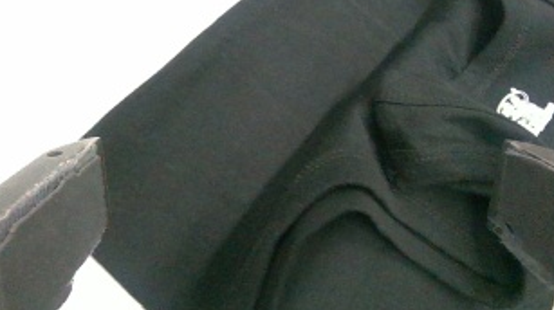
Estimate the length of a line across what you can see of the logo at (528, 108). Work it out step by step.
Actual span ≈ 2.6 cm
Edges: (505, 95), (549, 121)
Apparent span = sqrt((549 - 505)^2 + (121 - 95)^2) = 51 px
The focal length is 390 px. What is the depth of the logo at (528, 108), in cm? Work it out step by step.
Depth = focal length * actual span / apparent span = 390 * 2.6 / 51 = 19.9 cm
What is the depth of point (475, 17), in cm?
21.3
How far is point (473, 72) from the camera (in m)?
0.21
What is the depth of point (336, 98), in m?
0.19
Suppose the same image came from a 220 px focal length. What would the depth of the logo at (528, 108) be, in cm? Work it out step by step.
Depth = focal length * actual span / apparent span = 220 * 2.6 / 51 = 11.2 cm
